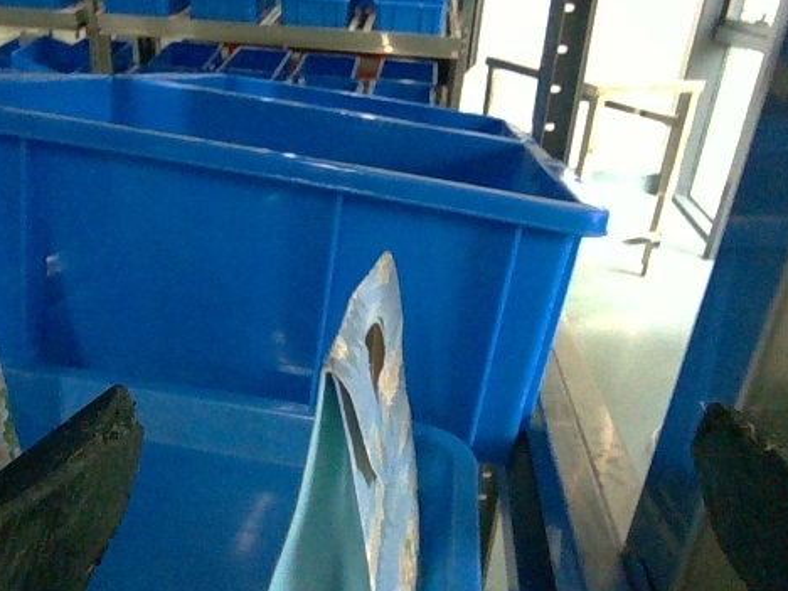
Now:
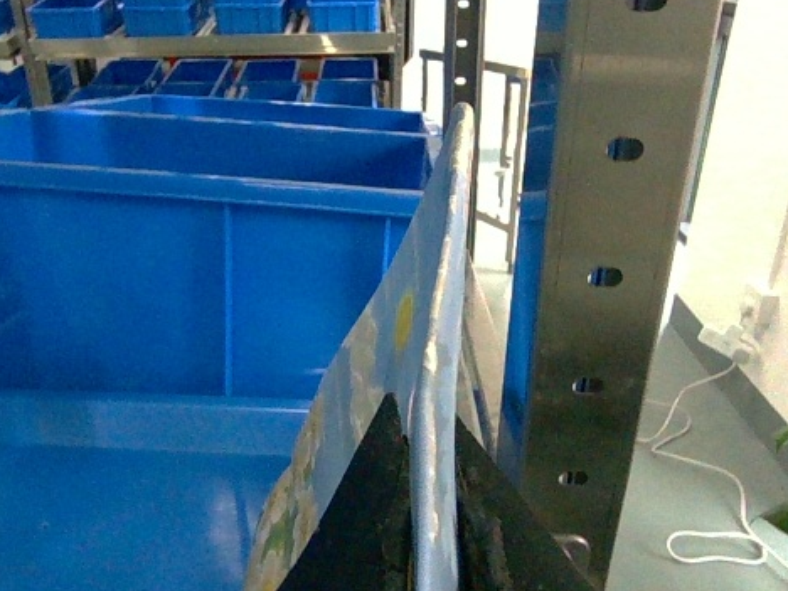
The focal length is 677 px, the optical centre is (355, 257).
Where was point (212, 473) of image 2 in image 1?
[289, 487]
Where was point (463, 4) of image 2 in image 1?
[569, 8]
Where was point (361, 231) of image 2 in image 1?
[479, 238]
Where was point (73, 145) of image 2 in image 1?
[148, 117]
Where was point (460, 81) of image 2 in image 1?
[555, 89]
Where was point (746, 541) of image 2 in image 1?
out of view
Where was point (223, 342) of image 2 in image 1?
[313, 343]
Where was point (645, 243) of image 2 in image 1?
out of view
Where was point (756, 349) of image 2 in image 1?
out of view
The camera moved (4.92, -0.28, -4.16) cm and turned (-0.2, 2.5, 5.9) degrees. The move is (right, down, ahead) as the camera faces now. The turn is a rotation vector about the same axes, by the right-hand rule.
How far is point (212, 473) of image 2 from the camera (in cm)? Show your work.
Match in image 1: (289, 487)
Lens distortion: small
Without the rotation = (289, 487) rotated by (0.2, -2.5, -5.9) degrees = (283, 492)
Parallax in x = 283 - 212 = 71 px
Pixels from centre = 283 - 355 = -72 px
Depth = (focal length * move right - pixels from centre * move ahead) / parallax = (677 * 4.92 - (-72) * (-4.16)) / 71 = (3330.84 - 299.52) / 71 = 3031.32 / 71 = 42.7 cm
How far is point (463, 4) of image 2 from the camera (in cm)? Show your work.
Match in image 1: (569, 8)
Lens distortion: small
Without the rotation = (569, 8) rotated by (0.2, -2.5, -5.9) degrees = (511, -11)
Parallax in x = 511 - 463 = 48 px
Pixels from centre = 511 - 355 = 156 px
Depth = (focal length * move right - pixels from centre * move ahead) / parallax = (677 * 4.92 - 156 * (-4.16)) / 48 = (3330.84 - (-648.96)) / 48 = 3979.8 / 48 = 82.9 cm
